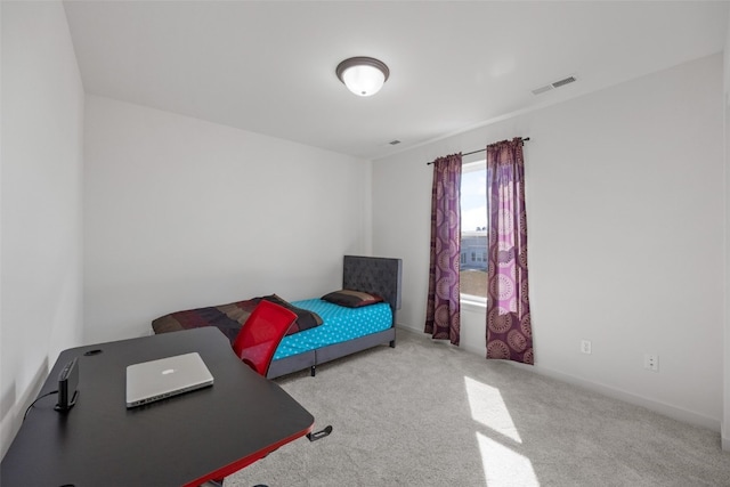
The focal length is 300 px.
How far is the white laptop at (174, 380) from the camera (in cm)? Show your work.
Endpoints: (125, 399), (213, 375)
Actual span ~ 34.7 cm
Span in pixels = sqrt((213 - 125)**2 + (399 - 375)**2) = 91 px
Distance from the camera = focal length * actual span / span in pixels = 300 * 34.7 / 91 = 114.4 cm
